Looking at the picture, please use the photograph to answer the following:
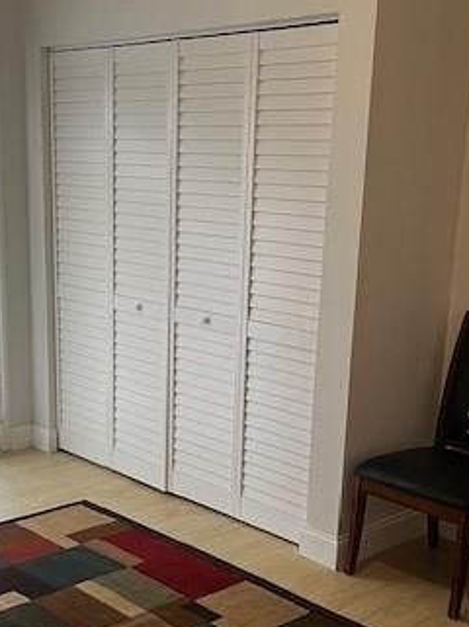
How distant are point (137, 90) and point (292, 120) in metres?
0.88

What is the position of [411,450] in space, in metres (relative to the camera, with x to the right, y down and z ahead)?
(0.68, 0.53, 3.60)

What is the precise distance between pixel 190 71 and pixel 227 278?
2.74ft

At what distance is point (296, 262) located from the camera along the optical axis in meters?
3.58

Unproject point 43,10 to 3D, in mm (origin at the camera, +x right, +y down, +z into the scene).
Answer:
(-881, -1384, 4464)

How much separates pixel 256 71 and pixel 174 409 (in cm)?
146

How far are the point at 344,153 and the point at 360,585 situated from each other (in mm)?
1548

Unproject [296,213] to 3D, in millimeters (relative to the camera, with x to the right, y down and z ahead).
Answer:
(225, -363, 3555)

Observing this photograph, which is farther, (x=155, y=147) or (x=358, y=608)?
(x=155, y=147)

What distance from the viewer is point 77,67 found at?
4411 mm

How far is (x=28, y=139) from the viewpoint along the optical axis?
4.67 metres

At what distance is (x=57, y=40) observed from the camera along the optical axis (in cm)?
442

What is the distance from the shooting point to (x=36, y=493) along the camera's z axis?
4198mm

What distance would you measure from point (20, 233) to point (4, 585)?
2.03 metres

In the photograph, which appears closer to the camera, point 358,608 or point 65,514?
point 358,608

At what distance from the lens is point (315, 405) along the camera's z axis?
3.54m

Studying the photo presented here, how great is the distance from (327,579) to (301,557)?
7.5 inches

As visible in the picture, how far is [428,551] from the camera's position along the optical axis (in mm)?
3729

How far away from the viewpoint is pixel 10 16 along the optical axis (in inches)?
179

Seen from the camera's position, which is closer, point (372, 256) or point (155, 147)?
point (372, 256)

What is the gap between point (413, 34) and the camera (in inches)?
133
